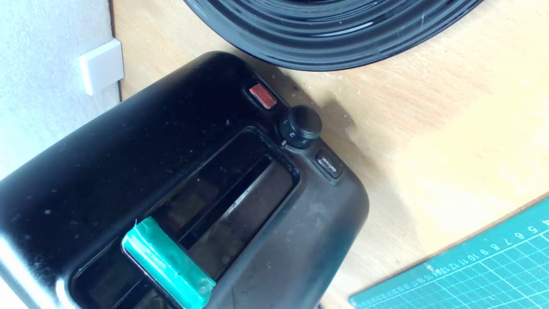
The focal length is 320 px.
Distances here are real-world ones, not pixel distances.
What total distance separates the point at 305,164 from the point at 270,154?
34 mm

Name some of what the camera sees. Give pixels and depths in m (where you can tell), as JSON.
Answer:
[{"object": "toaster", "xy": [129, 171], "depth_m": 0.207}, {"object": "red button", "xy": [262, 95], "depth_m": 0.290}, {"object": "teal lever", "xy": [168, 262]}, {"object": "numbered dial", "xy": [300, 125], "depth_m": 0.272}, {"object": "small labelled button", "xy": [328, 163]}]

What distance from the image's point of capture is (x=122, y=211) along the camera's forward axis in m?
0.193

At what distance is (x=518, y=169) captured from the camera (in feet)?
0.799

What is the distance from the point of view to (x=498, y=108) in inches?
9.02

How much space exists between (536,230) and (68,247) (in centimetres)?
34.1

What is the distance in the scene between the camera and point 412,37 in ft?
0.700

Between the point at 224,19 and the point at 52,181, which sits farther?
the point at 224,19

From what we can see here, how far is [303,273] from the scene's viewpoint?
240 mm

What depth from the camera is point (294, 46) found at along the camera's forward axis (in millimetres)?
271

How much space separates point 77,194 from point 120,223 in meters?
0.030

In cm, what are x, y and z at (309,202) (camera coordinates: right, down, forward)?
(3.7, 3.3, 26.4)

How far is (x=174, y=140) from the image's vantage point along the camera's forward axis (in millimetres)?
231

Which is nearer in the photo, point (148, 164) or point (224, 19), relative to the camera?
point (148, 164)

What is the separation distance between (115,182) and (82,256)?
0.046 meters

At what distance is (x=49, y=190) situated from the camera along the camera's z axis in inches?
7.23

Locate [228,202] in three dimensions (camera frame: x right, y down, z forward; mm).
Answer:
(-26, 29, 229)
